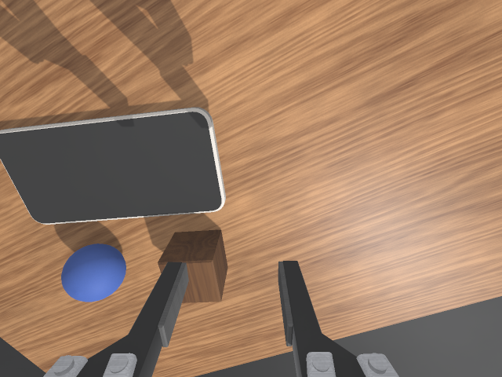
Prompt: If the end effector should aim straight at pixel x=485, y=357, what in-plane move is needed? I need it in cm. Answer in JSON. Count right and down as positive.
Response: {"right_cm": 23.7, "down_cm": 17.2}

Prompt: Side offset from my fingertips to the ball? I need it in cm. Answer in JSON. Count right as positive.
Response: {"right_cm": -10.3}

Prompt: the move, not forward, that aims the claw at the phone? I need it in cm. Answer in JSON. Count right and down as positive.
Response: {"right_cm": -8.5, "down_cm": -2.2}

Prompt: hmm, pixel x=52, y=44... left of my hand or right? Answer in JSON.
Response: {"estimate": "left"}

Prompt: What is the fingertip distance to the block? I need it in cm. Answer in JSON.
Response: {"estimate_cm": 6.2}

